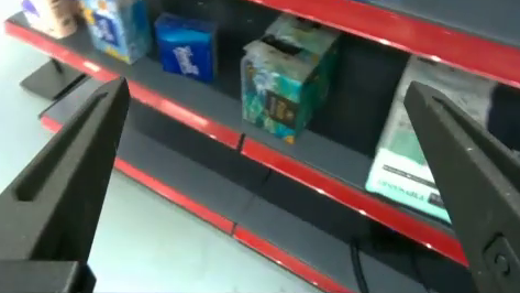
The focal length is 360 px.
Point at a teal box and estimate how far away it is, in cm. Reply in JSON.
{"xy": [114, 8], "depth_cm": 81.2}
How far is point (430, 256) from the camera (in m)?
0.976
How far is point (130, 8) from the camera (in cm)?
83.9
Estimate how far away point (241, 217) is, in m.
1.031
